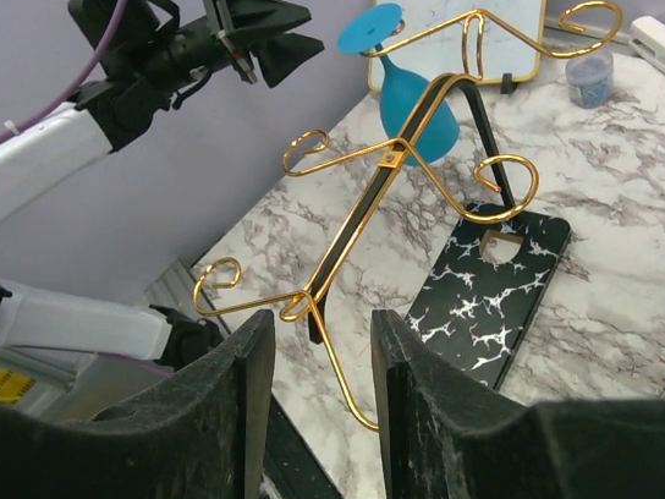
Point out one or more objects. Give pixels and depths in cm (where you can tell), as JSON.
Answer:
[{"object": "wine glass", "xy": [400, 98]}, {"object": "rack", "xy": [393, 158], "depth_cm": 38.5}]

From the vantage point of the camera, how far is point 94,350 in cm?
54.8

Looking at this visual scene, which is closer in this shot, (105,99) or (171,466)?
(171,466)

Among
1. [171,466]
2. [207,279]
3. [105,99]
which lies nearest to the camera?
[171,466]

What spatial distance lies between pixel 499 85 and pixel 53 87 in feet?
2.171

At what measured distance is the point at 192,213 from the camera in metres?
0.893

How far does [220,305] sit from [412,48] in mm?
545

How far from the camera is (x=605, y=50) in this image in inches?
27.94

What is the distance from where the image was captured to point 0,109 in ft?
2.156

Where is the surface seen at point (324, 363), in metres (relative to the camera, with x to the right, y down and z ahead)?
(-0.011, 0.155, 0.651)

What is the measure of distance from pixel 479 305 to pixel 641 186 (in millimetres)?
245

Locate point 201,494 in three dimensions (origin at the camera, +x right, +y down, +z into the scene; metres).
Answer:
(-0.018, 0.034, 0.066)

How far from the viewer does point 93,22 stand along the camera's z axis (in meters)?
0.463

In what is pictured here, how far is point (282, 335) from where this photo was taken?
2.337ft

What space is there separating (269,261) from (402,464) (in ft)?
2.429

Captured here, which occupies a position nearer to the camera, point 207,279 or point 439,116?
point 439,116

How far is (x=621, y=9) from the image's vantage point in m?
0.688

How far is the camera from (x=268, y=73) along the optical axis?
545 mm
